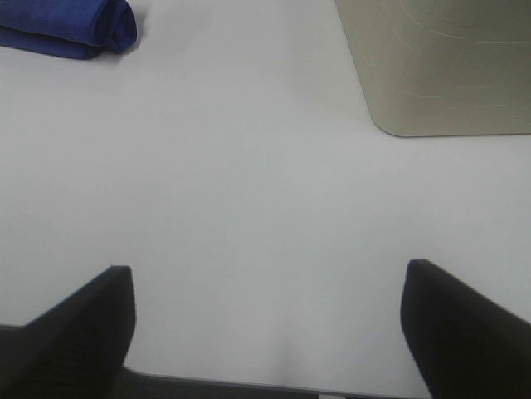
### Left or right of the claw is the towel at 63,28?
left

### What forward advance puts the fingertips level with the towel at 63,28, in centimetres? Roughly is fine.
36 cm

